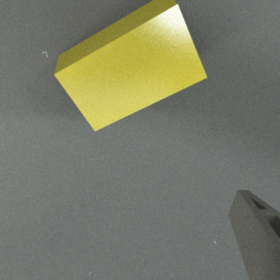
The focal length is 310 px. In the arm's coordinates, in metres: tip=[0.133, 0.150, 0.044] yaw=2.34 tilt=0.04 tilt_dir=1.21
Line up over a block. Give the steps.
Block: at (130, 64)
Going straight down, the gripper lands at: (106, 118)
Gap right in the picture: about 0.008 m
Gap up in the picture: about 0.044 m
Picture right, in the arm's axes = (cos(yaw), sin(yaw)) = (cos(2.34), sin(2.34)) = (-0.696, 0.718)
Picture up, in the arm's axes = (-sin(yaw), cos(yaw)) = (-0.718, -0.696)
Move = gap right * picture right + gap up * picture up = 0.008 * (-0.696, 0.718) + 0.044 * (-0.718, -0.696) = (-0.037, -0.025) m
Goal = tip + move = (0.133, 0.150) + (-0.037, -0.025) = (0.096, 0.125) m
Length of the move = sqrt((-0.037)^2 + (-0.025)^2) = 0.045 m
Lined up to begin with (within 0.02 m)? 0.045 >= 0.02, so no
